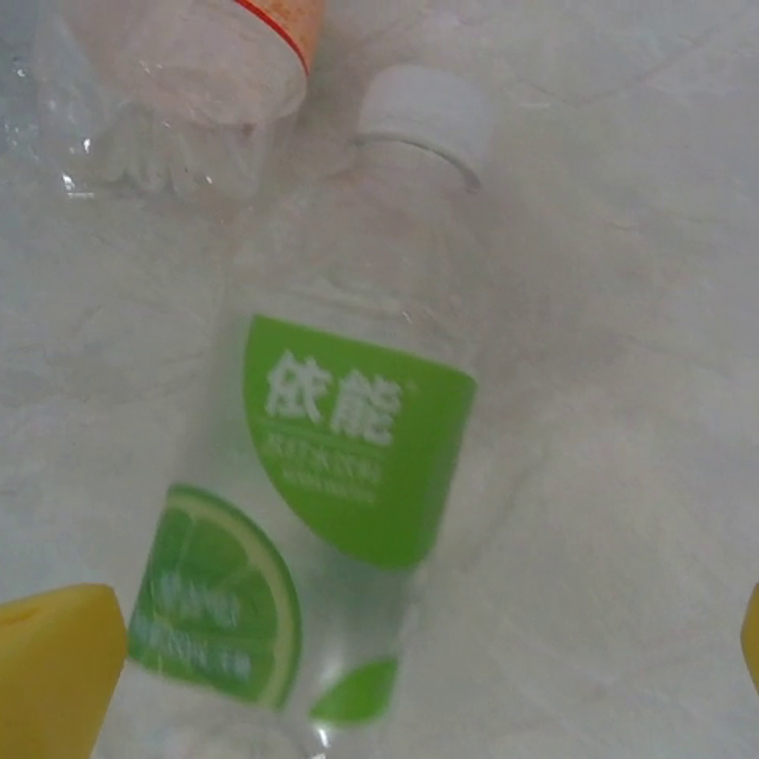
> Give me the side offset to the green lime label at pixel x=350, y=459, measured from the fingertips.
0.015m left or so.
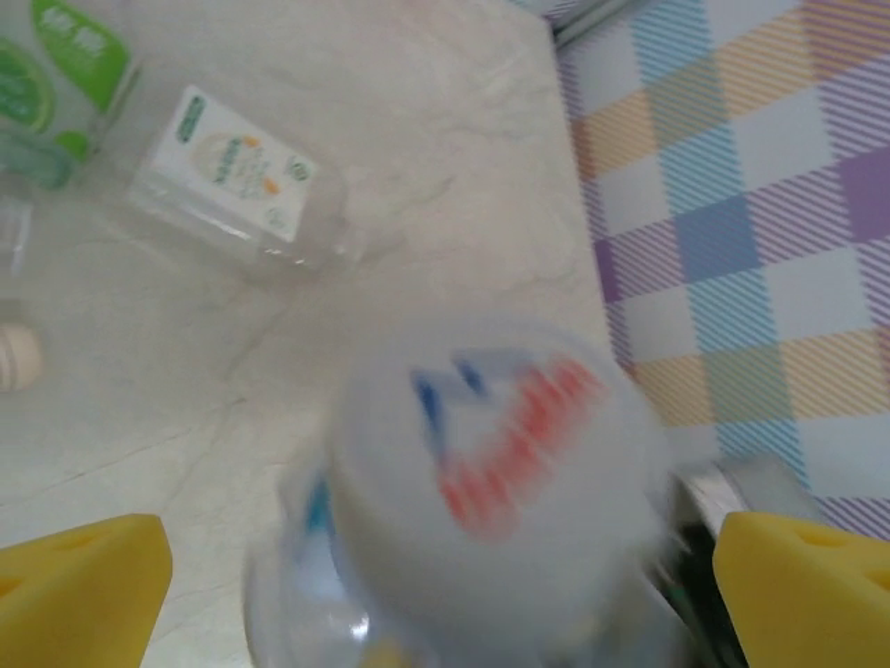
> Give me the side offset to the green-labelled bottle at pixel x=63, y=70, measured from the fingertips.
0.180m left or so.
